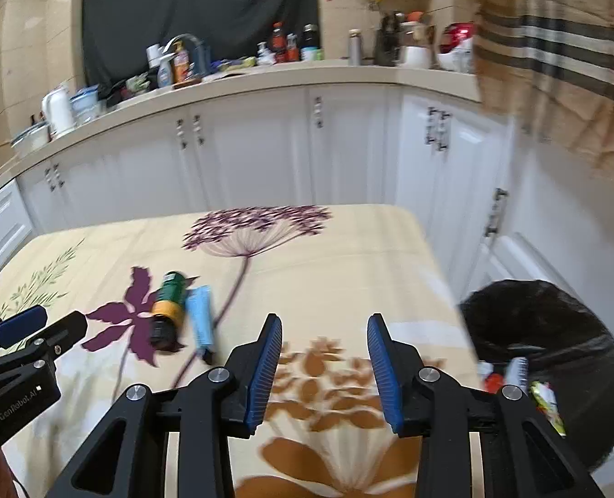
**i need the depth for pixel 159,353
A: 11 cm
B: 19 cm**
B

**whats closer to the camera pixel 85,212 or pixel 254,322
A: pixel 85,212
B: pixel 254,322**
B

**I want to know how far pixel 537,246 is from the camera.
A: 40 cm
B: 69 cm**
A

**In this picture, how far from the camera is pixel 245,300?
A: 23 cm
B: 36 cm
C: 14 cm**
A

**What's the camera's distance to pixel 335,88?
A: 45 cm
B: 88 cm
C: 23 cm
D: 12 cm**
B

**What's the depth of pixel 388,112 in this frame?
A: 425 cm
B: 200 cm
C: 94 cm**
C

